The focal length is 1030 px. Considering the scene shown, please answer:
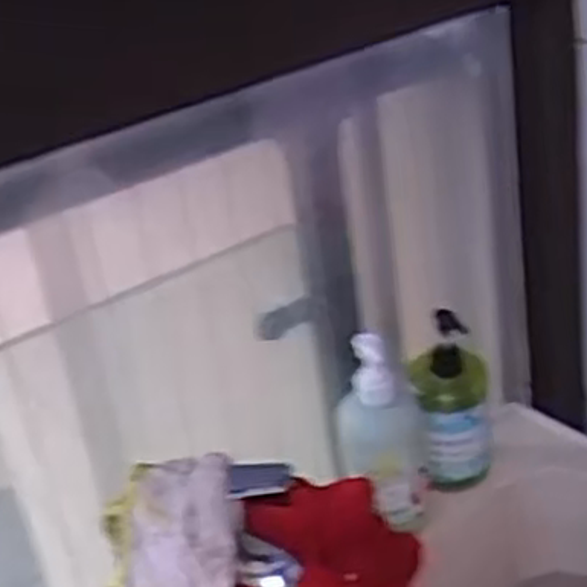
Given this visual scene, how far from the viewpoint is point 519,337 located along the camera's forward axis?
3.491ft

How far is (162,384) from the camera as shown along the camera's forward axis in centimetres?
99.6

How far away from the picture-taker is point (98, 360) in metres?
0.95

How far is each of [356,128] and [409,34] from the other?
0.366 ft

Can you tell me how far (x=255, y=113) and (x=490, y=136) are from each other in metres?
0.24

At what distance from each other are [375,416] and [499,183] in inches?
11.20

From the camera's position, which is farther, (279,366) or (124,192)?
(279,366)

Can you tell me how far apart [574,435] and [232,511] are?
0.39 m

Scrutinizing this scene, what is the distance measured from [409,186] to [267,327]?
0.20 meters

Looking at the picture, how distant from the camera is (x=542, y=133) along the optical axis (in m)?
0.96

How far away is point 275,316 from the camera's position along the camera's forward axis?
101.9 centimetres

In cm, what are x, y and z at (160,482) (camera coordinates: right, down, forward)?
(-9.7, 13.8, 77.1)

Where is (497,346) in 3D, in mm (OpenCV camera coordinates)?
(213, 56, 1065)

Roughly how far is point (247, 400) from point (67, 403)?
0.18 m

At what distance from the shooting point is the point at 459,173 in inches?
38.52

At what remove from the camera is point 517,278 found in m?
1.04

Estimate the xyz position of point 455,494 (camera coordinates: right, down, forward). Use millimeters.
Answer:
(152, 189, 973)

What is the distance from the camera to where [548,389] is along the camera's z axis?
1065 millimetres

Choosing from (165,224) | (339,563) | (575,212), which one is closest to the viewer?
(339,563)

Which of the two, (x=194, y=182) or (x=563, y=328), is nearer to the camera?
(x=194, y=182)

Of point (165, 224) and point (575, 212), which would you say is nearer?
point (165, 224)

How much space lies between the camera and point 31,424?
0.94 metres

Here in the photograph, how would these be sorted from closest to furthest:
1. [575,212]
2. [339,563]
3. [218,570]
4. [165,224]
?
[218,570] → [339,563] → [165,224] → [575,212]
